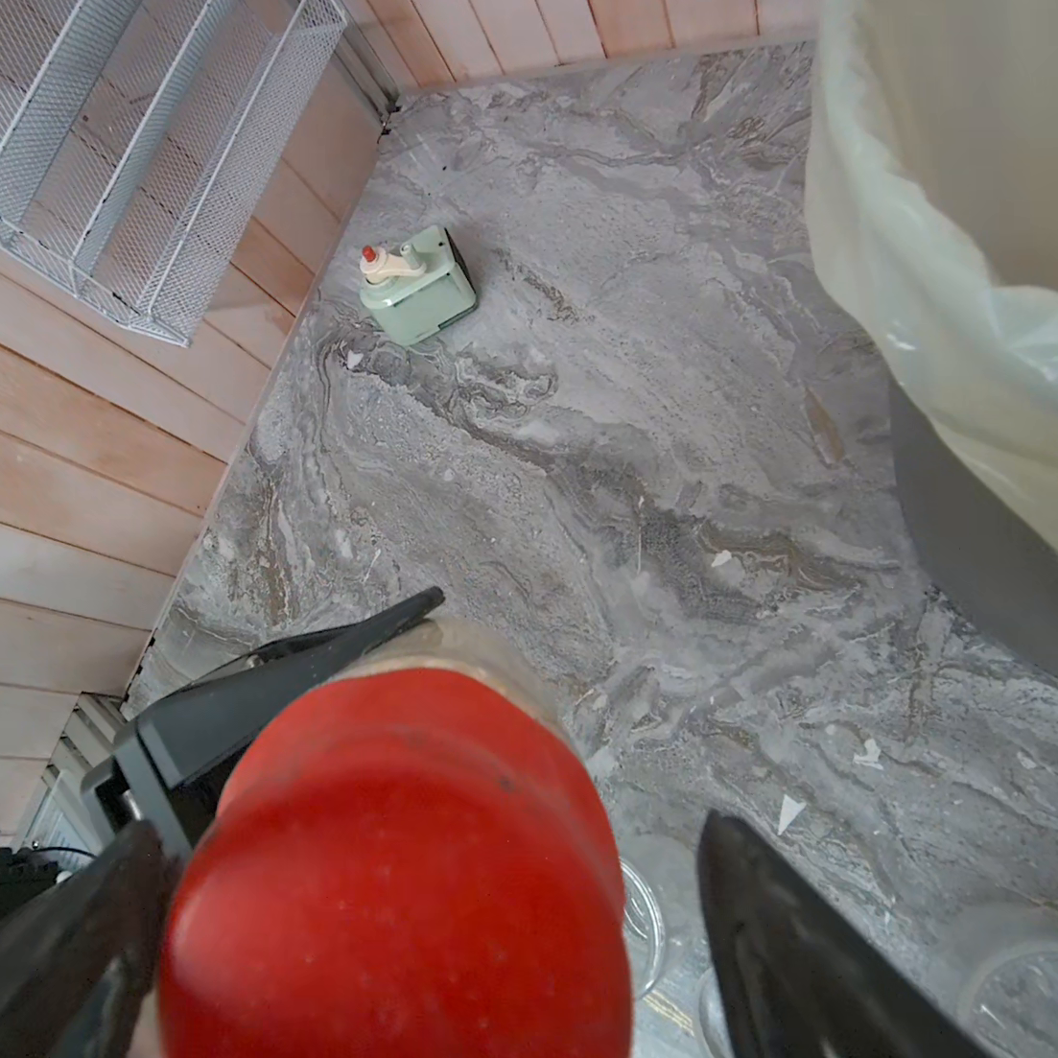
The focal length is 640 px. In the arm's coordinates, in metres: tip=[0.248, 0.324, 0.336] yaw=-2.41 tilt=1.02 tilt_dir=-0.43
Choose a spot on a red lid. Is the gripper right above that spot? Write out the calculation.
Red lid: pixel (393, 881)
Where the gripper would land: (445, 857)
Offset right in the picture ≈ 0.009 m, ignoring height (the point only appears left of the landing spot because of the viewpoint)
Offset up in the picture ≈ -0.001 m
Picture right, in the arm's axes = (cos(yaw), sin(yaw)) = (cos(-2.41), sin(-2.41)) = (-0.744, -0.668)
Picture up, in the arm's axes = (-sin(yaw), cos(yaw)) = (0.668, -0.744)
Move = offset right × picture right + offset up × picture up = 0.009 × (-0.744, -0.668) + (-0.001) × (0.668, -0.744) = (-0.007, -0.005) m
New position = tip + move = (0.248, 0.324) + (-0.007, -0.005) = (0.241, 0.319) m
Length of the move = √((-0.007)² + (-0.005)²) = 0.009 m
Lined up (within 0.02 m)? 0.009 < 0.02, so yes
